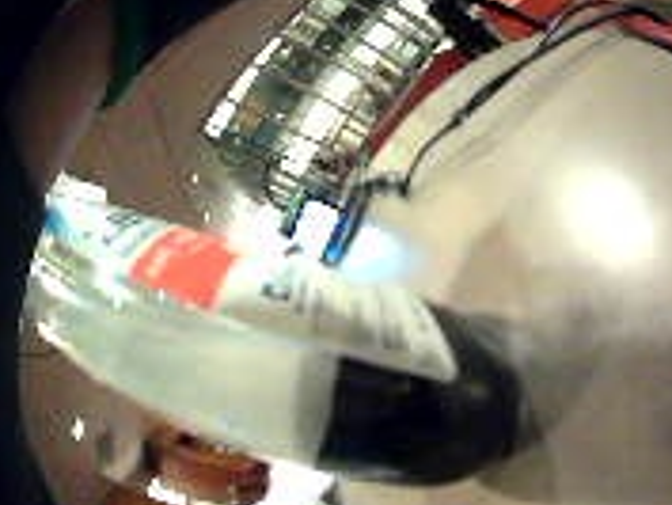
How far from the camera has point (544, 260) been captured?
0.090m

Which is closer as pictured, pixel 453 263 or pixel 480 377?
pixel 480 377

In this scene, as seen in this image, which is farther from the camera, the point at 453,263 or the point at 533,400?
the point at 453,263

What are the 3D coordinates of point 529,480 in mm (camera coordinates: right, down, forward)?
(53, 67, 54)

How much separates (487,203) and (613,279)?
0.317ft

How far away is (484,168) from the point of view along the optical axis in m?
0.172

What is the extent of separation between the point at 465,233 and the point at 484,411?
4.39 inches

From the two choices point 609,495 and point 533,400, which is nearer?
point 609,495

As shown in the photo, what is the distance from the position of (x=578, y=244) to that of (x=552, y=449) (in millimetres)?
71

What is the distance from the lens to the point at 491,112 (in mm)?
205

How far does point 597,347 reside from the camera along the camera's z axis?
55 mm

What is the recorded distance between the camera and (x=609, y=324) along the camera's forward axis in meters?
0.054

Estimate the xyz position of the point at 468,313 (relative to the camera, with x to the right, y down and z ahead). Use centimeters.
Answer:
(6.0, 2.7, 12.1)

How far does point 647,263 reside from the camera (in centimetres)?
4.9

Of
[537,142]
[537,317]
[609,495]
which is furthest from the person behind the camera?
[537,142]

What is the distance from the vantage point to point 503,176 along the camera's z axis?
14.5 cm

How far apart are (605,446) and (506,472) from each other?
0.118 feet

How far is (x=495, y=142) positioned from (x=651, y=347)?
17.1cm

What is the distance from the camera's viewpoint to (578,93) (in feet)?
0.356

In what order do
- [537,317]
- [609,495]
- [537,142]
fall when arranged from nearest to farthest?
1. [609,495]
2. [537,317]
3. [537,142]

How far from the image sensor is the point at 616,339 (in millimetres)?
50

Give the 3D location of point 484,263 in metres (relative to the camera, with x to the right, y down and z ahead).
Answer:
(0.071, 0.004, 0.127)

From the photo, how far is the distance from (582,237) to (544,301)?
0.028 meters
